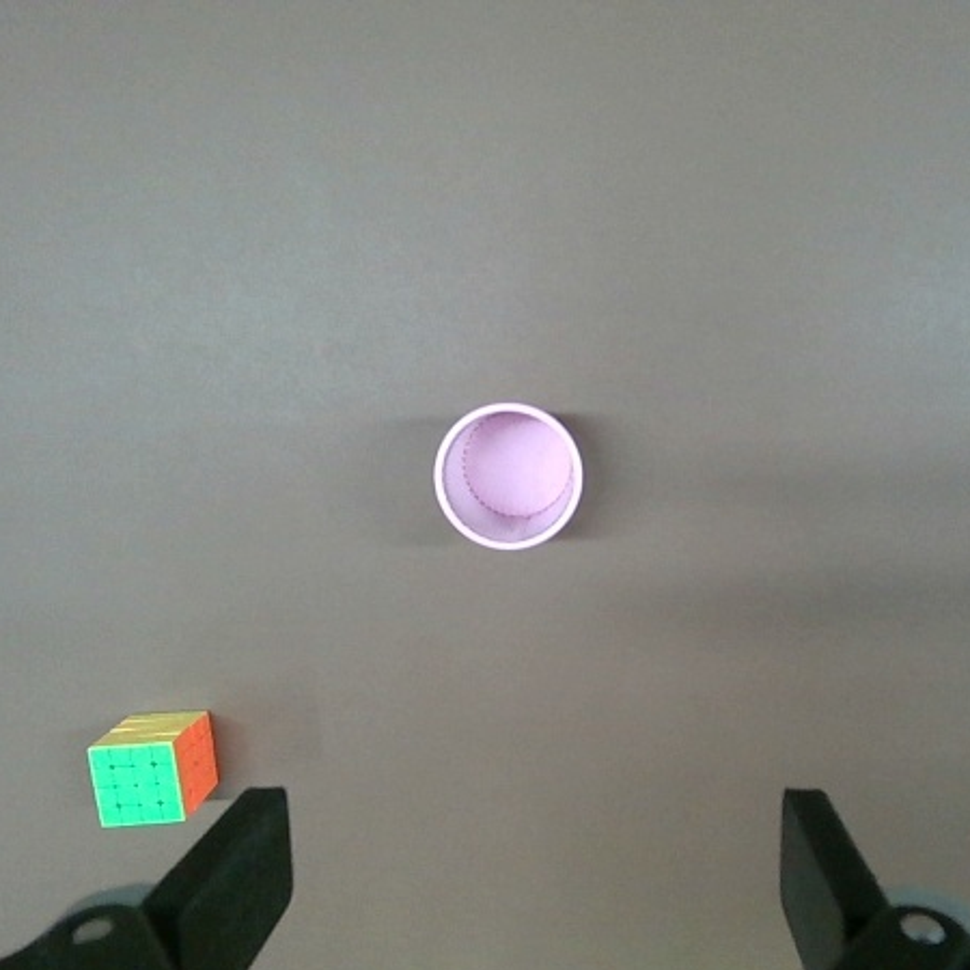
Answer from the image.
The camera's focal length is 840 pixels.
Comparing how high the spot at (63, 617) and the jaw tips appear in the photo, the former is higher.
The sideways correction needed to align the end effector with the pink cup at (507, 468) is 4.7 cm left.
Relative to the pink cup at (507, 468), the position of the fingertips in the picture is lower.
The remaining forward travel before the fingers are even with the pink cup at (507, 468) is 43.4 cm.
